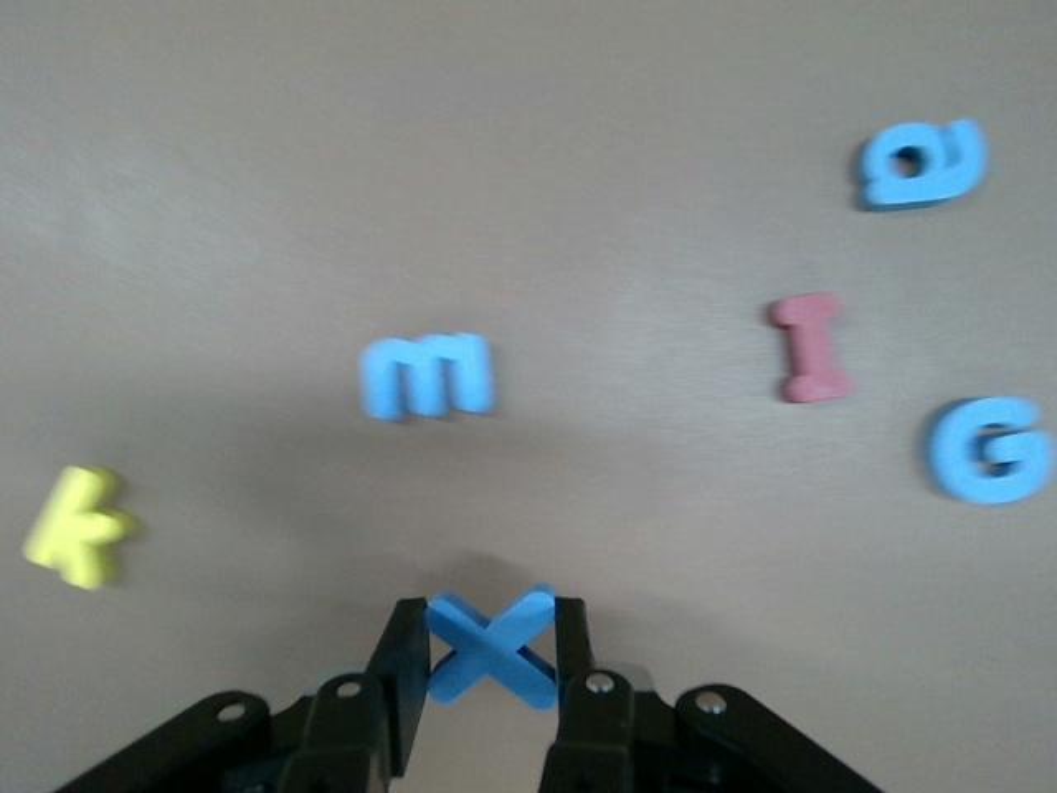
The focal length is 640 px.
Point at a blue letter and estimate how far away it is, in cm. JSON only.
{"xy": [985, 455], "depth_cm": 18.8}
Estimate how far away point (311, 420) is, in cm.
20.0
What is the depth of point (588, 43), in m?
0.198
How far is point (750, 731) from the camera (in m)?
0.101
